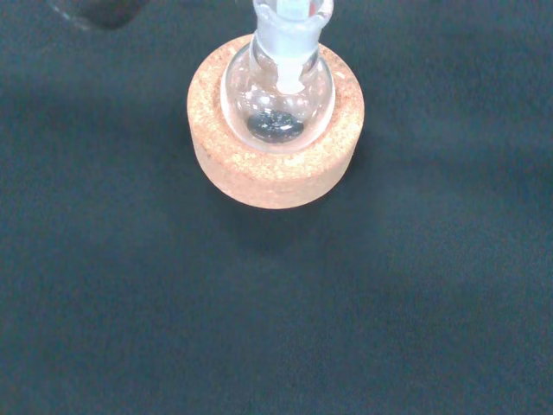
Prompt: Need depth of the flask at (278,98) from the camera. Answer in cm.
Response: The depth is 21.9 cm.

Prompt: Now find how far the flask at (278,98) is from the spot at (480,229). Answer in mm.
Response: About 114 mm, straight-line.

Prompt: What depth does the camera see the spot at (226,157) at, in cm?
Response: Approximately 22.3 cm.

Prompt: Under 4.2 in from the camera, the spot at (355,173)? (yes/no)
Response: No

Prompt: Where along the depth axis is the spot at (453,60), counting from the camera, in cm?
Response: It's about 28.7 cm away.

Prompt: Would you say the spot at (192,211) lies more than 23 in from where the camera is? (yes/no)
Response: No

